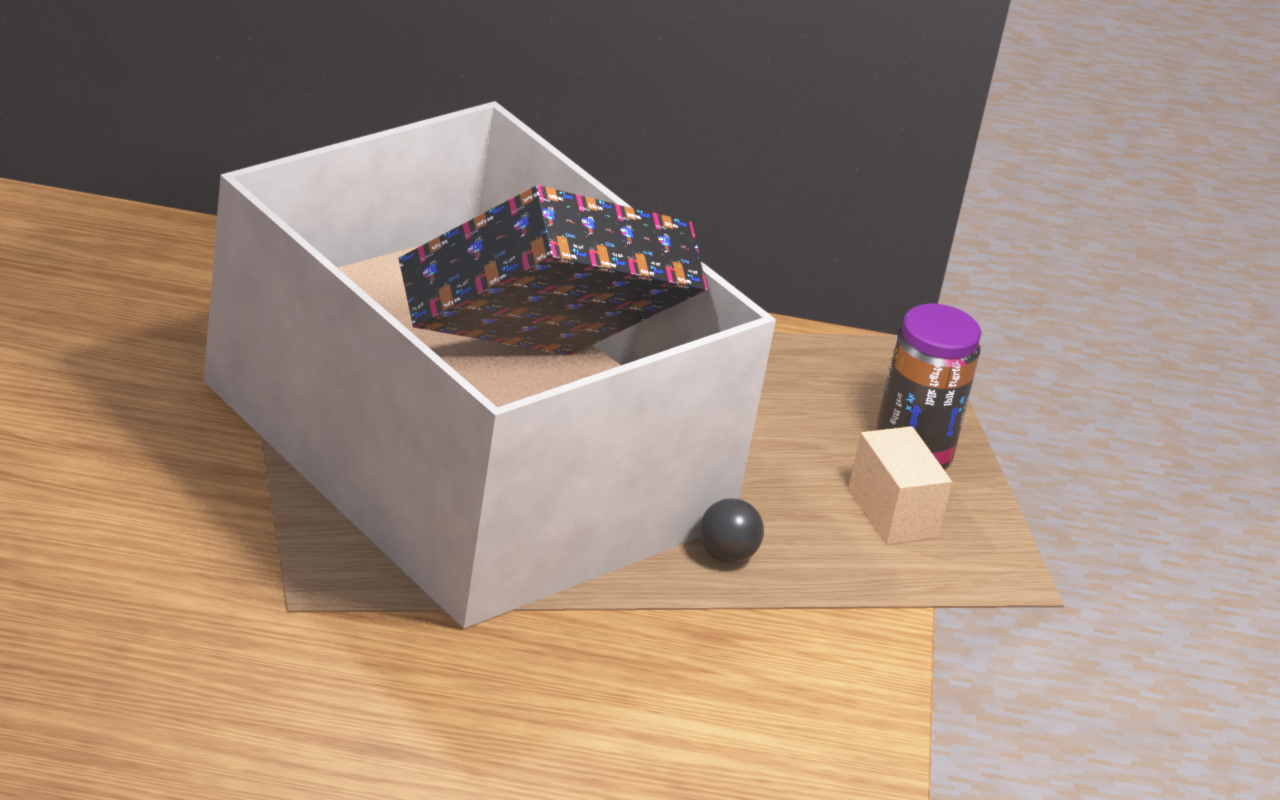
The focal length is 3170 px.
I'd like to know the distance between the surface at (601, 254) and the jar at (931, 376). (in centimeters) No need to be exact.
39
What is the true 3D distance from the box at (899, 485) to the ball at (731, 530) in centimeters? No need to be exact.
17
For the log: distance between the surface at (897, 218) and the surface at (691, 477) in centimeters? No need to be exact.
64
Camera-to-ball at (731, 530) range in centimeters? No need to be exact.
274
The surface at (259, 331) from the surface at (748, 377), distance in centimeters? No need to be exact.
43
Based on this photo, what's the distance between the surface at (889, 327) and the surface at (504, 357) in centimeters? No need to be exact.
70
Which is closer: the jar at (931, 376), the surface at (889, 327)?
jar at (931, 376)
how far away is the box at (899, 485) from the camera in this shot
(in centimeters) No need to be exact.
280
